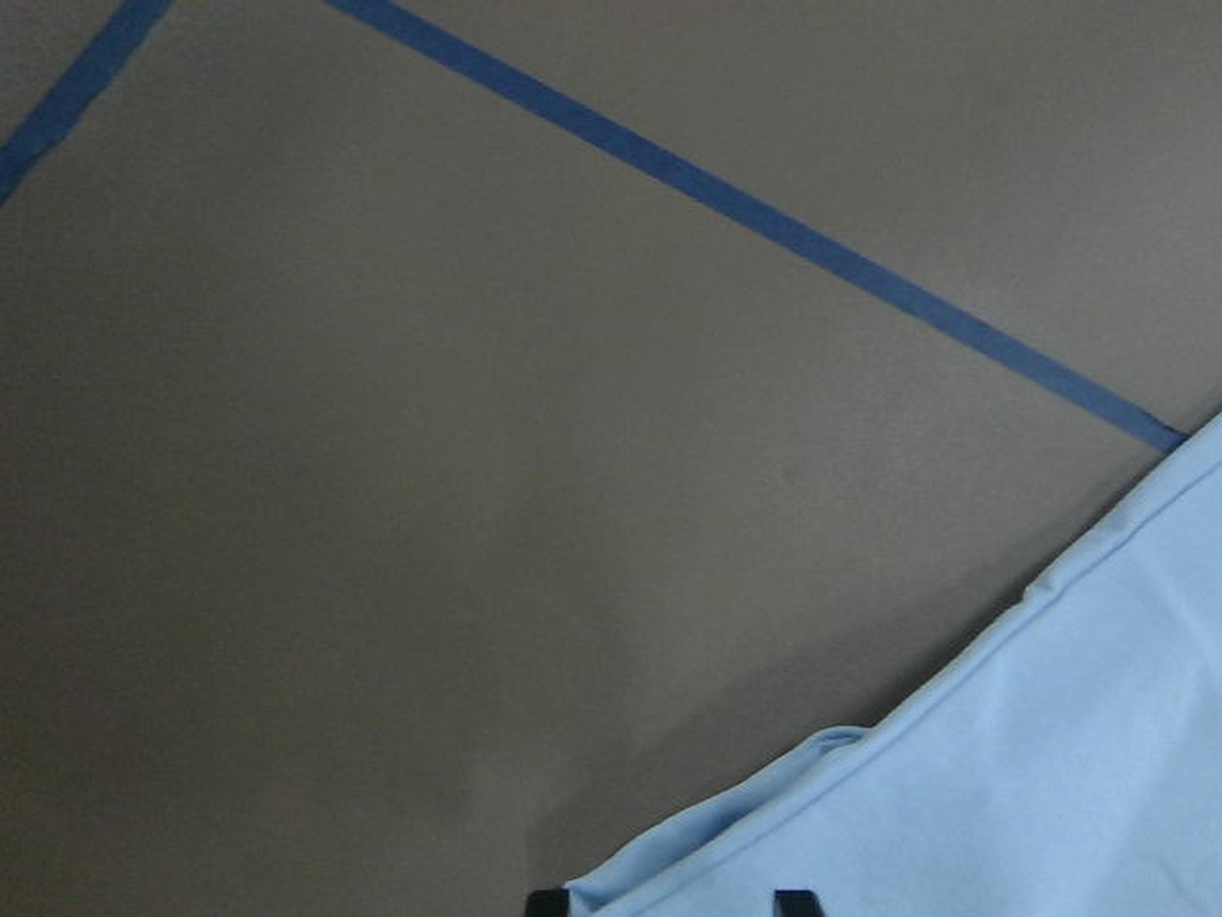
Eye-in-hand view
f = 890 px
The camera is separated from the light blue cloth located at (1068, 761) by 230 mm.
